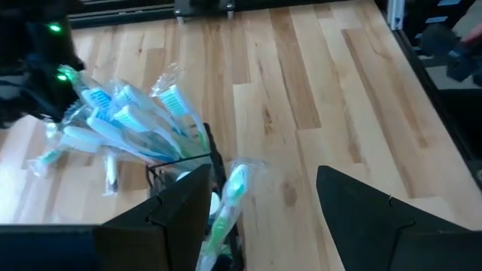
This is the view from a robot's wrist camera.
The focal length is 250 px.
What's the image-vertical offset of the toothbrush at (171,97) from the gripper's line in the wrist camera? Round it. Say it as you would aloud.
one inch up
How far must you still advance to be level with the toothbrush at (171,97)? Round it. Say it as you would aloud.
three inches
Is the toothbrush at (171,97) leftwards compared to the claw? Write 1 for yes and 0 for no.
1
